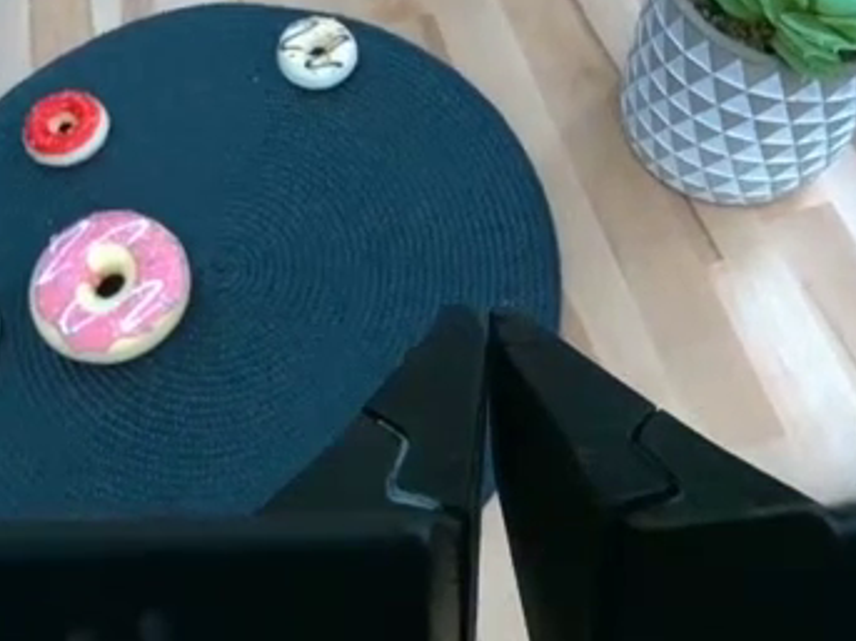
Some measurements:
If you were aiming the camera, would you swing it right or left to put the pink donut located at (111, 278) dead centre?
Left.
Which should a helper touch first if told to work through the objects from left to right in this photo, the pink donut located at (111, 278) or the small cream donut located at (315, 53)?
The pink donut.
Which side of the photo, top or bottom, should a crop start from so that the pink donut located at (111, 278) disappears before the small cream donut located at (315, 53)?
Bottom.
